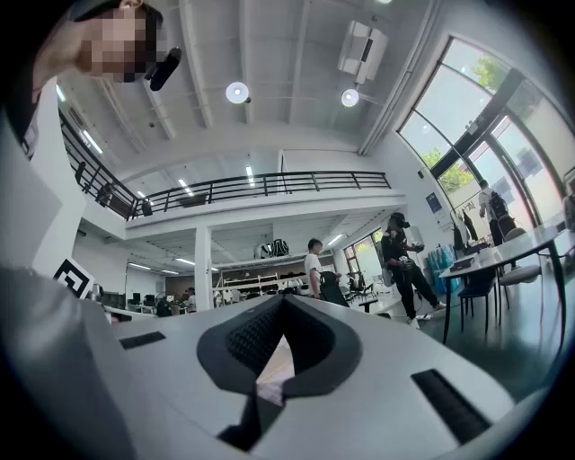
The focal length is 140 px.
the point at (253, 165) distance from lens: 5.30m
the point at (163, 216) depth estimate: 2.38m
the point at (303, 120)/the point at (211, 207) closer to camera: The point at (211, 207)
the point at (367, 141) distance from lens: 3.66m
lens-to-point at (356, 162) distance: 3.96m
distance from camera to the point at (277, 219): 2.74m
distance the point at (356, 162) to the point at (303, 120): 2.29m
